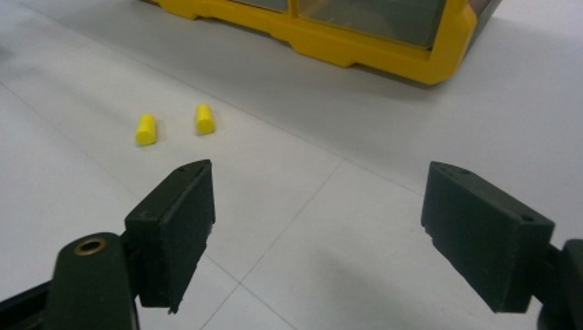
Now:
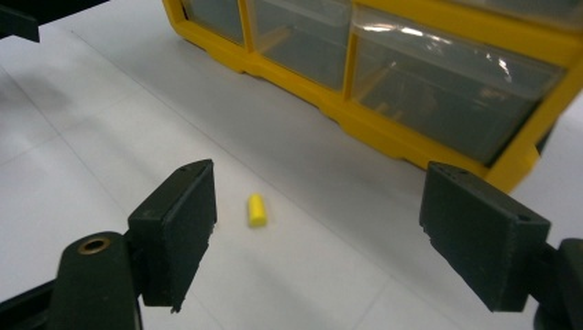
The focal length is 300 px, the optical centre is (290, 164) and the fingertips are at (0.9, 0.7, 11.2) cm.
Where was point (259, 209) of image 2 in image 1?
[206, 114]
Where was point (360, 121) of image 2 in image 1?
[311, 33]
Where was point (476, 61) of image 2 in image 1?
out of view
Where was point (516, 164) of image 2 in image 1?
[454, 24]
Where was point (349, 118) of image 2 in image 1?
[300, 33]
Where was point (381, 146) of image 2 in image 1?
[334, 56]
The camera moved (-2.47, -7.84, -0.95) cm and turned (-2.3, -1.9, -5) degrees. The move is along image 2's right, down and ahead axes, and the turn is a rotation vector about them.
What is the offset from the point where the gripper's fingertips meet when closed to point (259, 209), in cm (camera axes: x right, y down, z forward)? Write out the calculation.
Match in image 1: (206, 114)
Lens distortion: small
With the camera's turn undone = (206, 114) rotated by (2.3, 1.9, 5) degrees = (221, 95)
Shift in y = 95 - 209 = -114 px
Pixels from centre = 95 - 164 = -69 px
Depth = (focal length * move down - pixels from centre * move ahead) / shift = (300 * (-7.84) - (-69) * (-0.95)) / (-114) = (-2352 - 65.55) / (-114) = -2417.55 / (-114) = 21.2 cm
Right of the camera = (x - centre x) * depth / focal length = (259 - 290) * 21.2 / 300 = -2.2 cm
Down from the camera = (y - centre y) * depth / focal length = (209 - 164) * 21.2 / 300 = 3.2 cm
From the fingertips = (right, down, depth) - fingertips = (-2.2, 3.2, 21.2) - (0.9, 0.7, 11.2) = (-3.1, 2.5, 10.0) cm
Between the fingers? no
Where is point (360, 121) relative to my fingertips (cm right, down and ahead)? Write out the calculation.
Match in image 1: (311, 33)
Lens distortion: small
With the camera's turn undone = (311, 33) rotated by (2.3, 1.9, 5) degrees = (334, 21)
Shift in y = 21 - 121 = -100 px
Pixels from centre = 21 - 164 = -143 px
Depth = (focal length * move down - pixels from centre * move ahead) / shift = (300 * (-7.84) - (-143) * (-0.95)) / (-100) = (-2352 - 135.85) / (-100) = -2487.85 / (-100) = 24.9 cm
Right of the camera = (x - centre x) * depth / focal length = (360 - 290) * 24.9 / 300 = 5.8 cm
Down from the camera = (y - centre y) * depth / focal length = (121 - 164) * 24.9 / 300 = -3.6 cm
From the fingertips = (right, down, depth) - fingertips = (5.8, -3.6, 24.9) - (0.9, 0.7, 11.2) = (4.9, -4.3, 13.7) cm
Between the fingers? no
